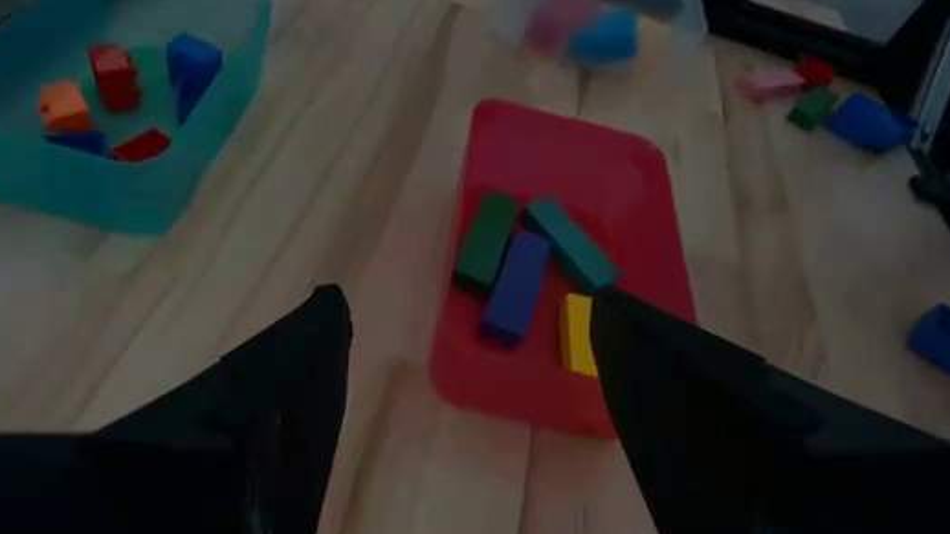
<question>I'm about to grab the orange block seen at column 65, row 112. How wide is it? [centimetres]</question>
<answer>2.5 cm</answer>
